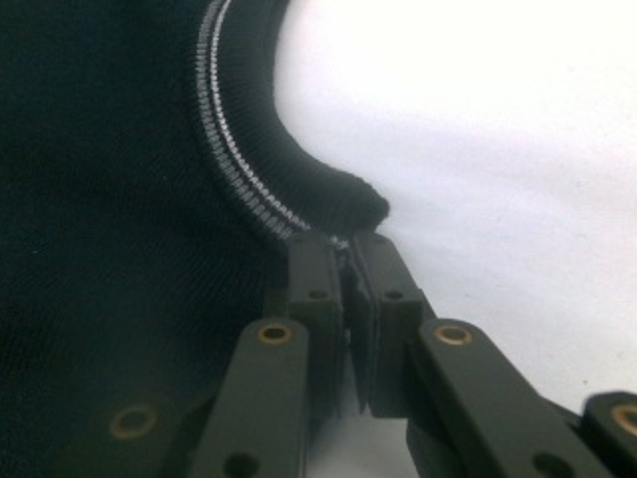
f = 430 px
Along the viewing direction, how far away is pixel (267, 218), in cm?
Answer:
13.8 centimeters
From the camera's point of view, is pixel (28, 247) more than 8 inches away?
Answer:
no
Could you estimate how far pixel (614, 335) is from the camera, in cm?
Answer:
12.1 centimeters
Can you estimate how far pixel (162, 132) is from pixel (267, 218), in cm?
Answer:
6.2 centimeters
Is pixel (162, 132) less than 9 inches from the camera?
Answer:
yes
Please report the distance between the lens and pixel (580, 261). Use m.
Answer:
0.134 meters
